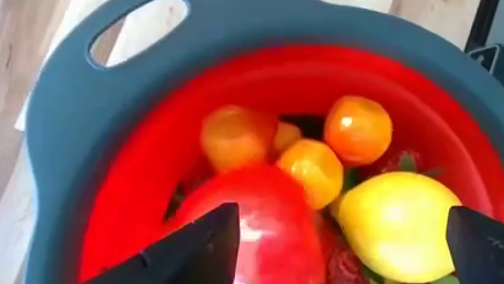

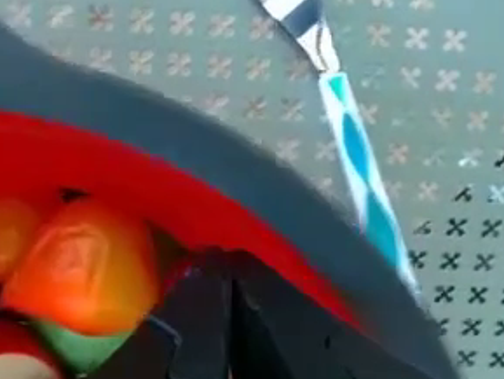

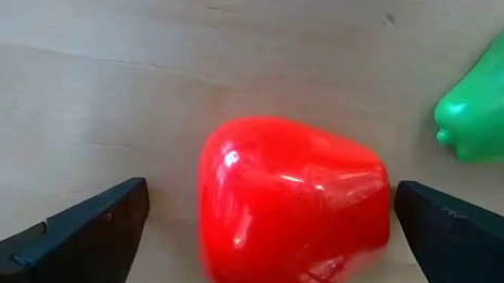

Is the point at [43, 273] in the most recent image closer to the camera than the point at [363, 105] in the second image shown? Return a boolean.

true

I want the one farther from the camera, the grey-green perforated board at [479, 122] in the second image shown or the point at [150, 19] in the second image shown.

the grey-green perforated board at [479, 122] in the second image shown

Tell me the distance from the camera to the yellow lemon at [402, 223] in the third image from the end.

145 millimetres

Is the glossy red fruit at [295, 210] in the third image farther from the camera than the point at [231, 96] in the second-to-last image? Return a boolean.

false

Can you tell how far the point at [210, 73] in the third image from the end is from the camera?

146 millimetres

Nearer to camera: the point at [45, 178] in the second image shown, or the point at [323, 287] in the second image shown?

the point at [323, 287] in the second image shown

